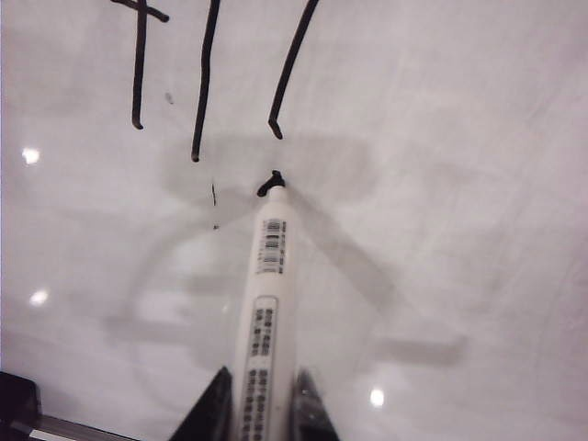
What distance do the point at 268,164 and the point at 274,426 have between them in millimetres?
100

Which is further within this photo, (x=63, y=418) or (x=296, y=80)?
(x=63, y=418)

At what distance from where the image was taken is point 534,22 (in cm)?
12.5

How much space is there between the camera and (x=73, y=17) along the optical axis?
138mm

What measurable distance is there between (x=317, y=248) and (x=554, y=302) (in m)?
0.11

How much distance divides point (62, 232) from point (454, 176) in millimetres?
169

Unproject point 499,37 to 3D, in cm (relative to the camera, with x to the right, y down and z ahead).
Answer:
(6.1, -5.5, 12.8)

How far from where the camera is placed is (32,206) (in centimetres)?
18.3

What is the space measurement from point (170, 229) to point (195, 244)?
0.01m

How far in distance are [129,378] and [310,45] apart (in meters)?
0.21

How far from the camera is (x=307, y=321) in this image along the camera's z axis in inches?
8.07

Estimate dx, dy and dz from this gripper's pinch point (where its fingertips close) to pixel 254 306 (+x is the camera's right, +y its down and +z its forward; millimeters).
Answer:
(-2, -16, 5)

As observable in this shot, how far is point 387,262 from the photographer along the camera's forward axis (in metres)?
0.18

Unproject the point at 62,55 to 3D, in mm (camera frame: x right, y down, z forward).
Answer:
(-82, -56, 145)

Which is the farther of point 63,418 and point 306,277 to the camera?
point 63,418

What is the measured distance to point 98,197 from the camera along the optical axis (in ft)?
0.58

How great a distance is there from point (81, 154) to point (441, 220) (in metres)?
0.14

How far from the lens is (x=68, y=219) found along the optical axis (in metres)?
0.18

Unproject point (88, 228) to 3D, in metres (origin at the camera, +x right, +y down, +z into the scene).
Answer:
(-0.093, 0.004, 0.186)

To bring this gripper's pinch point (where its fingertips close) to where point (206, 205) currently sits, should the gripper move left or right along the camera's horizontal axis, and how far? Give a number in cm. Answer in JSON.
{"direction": "left", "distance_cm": 3.0}

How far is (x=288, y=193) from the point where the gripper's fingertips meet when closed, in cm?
8.5

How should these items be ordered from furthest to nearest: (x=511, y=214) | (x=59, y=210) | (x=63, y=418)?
(x=63, y=418) → (x=59, y=210) → (x=511, y=214)

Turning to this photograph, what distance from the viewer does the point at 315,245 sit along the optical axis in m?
0.18

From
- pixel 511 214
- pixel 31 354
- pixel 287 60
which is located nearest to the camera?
pixel 287 60

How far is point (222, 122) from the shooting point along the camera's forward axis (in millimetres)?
152

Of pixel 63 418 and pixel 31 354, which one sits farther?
pixel 63 418

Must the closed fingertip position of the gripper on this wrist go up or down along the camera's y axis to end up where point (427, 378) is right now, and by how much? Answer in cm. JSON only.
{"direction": "down", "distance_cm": 4.7}
